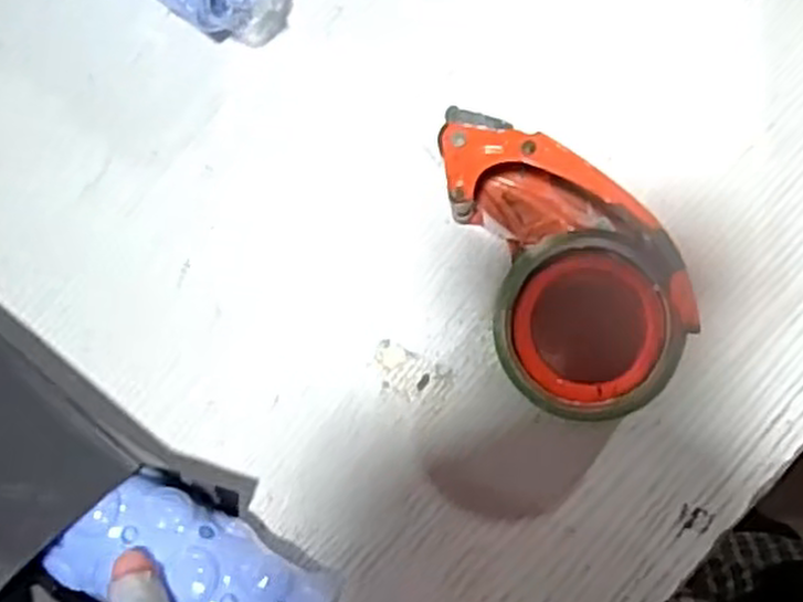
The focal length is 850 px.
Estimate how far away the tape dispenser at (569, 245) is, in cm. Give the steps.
Opposite edges: (496, 118), (595, 422)
Actual span ≈ 16.0 cm
Apparent span = √((595 - 496)² + (422 - 118)²) = 320 px
Depth = focal length · actual span / apparent span = 850 · 16.0 / 320 = 42.5 cm
